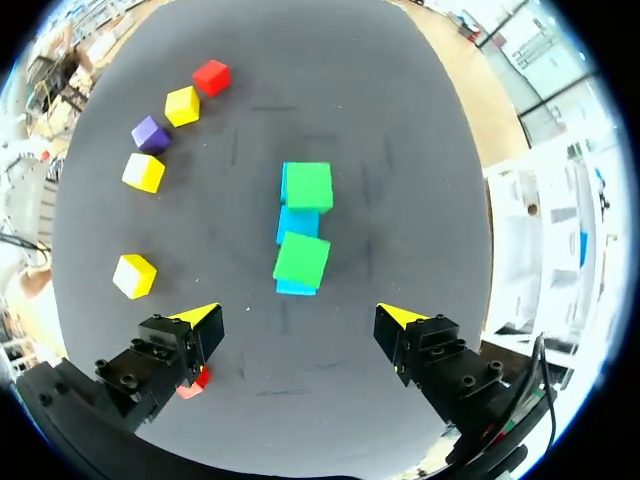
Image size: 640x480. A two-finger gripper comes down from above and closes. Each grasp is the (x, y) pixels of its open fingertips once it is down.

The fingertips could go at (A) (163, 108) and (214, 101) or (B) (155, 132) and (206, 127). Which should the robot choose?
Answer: A

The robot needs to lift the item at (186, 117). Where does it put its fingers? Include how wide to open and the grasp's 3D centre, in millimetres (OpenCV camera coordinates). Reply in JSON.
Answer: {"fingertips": [[165, 117], [207, 104]], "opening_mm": 53, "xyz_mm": [-133, -135, 176]}

